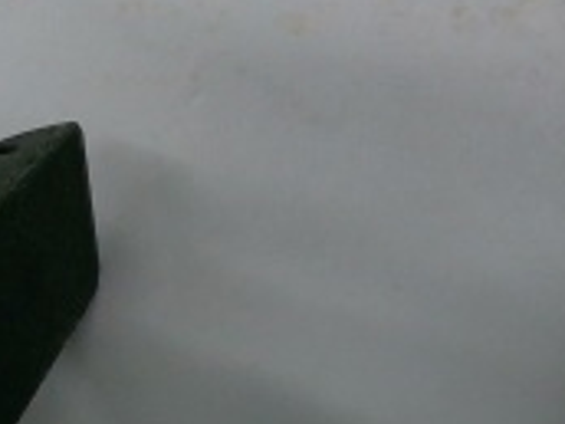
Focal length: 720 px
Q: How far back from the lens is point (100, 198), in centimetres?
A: It's roughly 10.7 centimetres from the lens.
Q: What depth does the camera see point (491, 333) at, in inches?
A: Approximately 3.8 inches.
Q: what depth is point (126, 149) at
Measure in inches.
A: Depth: 4.3 inches.
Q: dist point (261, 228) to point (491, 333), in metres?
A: ~0.035 metres
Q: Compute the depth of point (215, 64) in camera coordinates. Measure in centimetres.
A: Depth: 11.4 centimetres.
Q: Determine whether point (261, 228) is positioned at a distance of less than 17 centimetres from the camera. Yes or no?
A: yes
